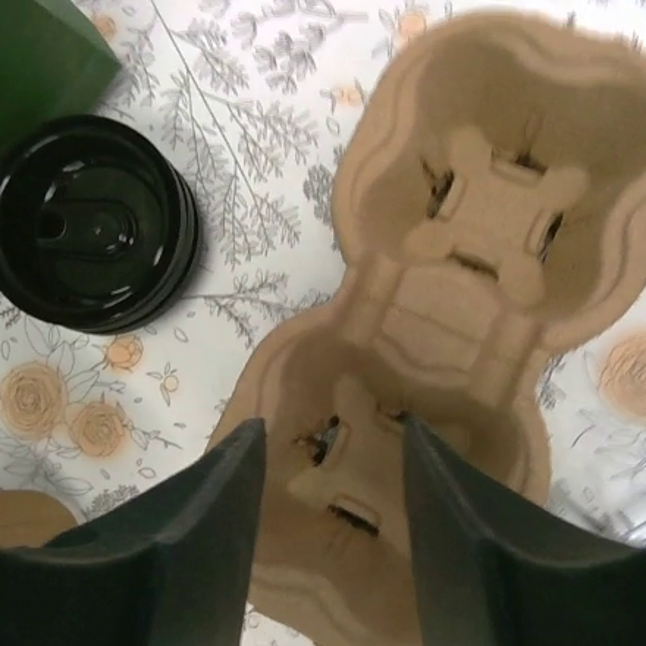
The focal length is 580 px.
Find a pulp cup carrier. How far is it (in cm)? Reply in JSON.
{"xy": [514, 220], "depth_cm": 22.2}
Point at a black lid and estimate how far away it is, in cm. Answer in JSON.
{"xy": [90, 220], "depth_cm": 25.8}
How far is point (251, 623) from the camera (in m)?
0.259
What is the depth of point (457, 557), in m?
0.076
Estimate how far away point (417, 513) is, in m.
0.113
